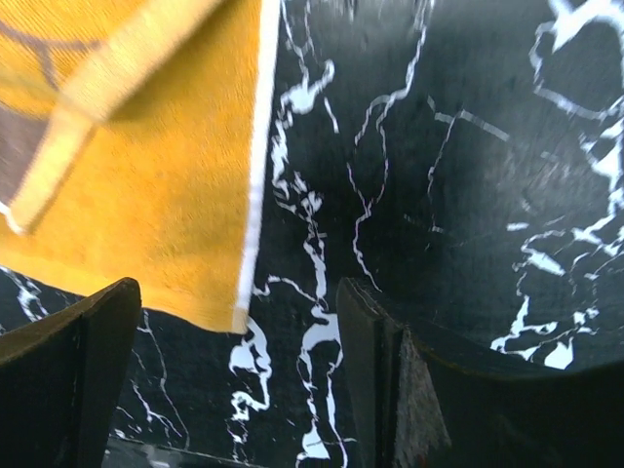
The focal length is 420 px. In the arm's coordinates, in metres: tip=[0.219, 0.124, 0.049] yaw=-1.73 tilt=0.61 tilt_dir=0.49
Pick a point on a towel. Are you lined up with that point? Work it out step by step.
Towel: at (60, 153)
Spot straight below the gripper: (272, 247)
Gap right in the image ~ -0.099 m
Gap up in the image ~ 0.034 m
Image right, in the arm's axes = (cos(yaw), sin(yaw)) = (cos(-1.73), sin(-1.73)) = (-0.159, -0.987)
Image up, in the arm's axes = (-sin(yaw), cos(yaw)) = (0.987, -0.159)
Move = gap right * image right + gap up * image up = -0.099 * (-0.159, -0.987) + 0.034 * (0.987, -0.159) = (0.049, 0.092) m
Target = tip + move = (0.219, 0.124) + (0.049, 0.092) = (0.268, 0.216) m
Length of the move = sqrt(0.049**2 + 0.092**2) = 0.104 m
Lined up (within 0.02 m)? 0.104 >= 0.02, so no
